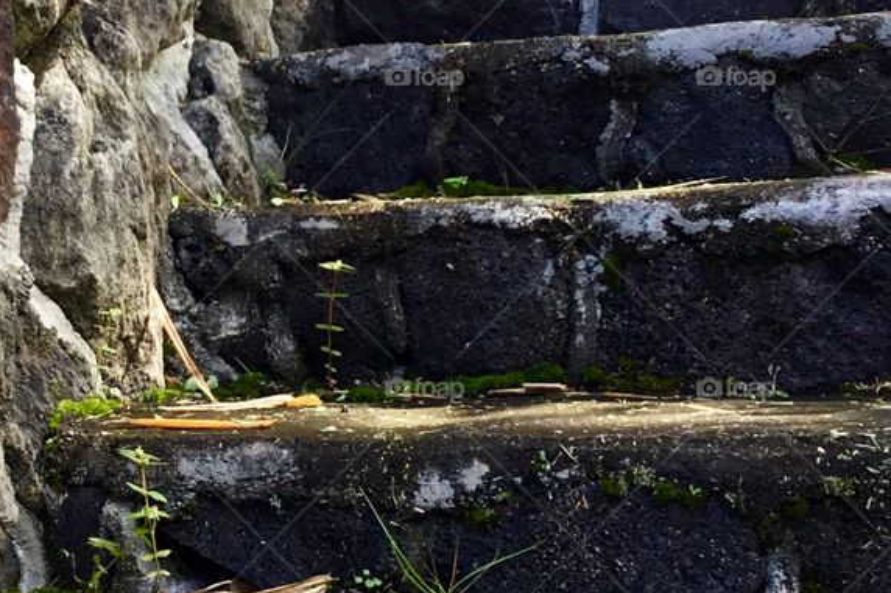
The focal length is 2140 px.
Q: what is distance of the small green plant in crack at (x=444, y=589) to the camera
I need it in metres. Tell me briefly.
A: The small green plant in crack at (x=444, y=589) lies at roughly 1.752 metres from the camera.
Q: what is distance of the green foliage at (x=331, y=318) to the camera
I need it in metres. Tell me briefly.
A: The green foliage at (x=331, y=318) lies at roughly 2.149 metres from the camera.
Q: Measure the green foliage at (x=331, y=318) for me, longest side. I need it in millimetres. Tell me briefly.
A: A ruler laid along the green foliage at (x=331, y=318) would read about 132 millimetres.
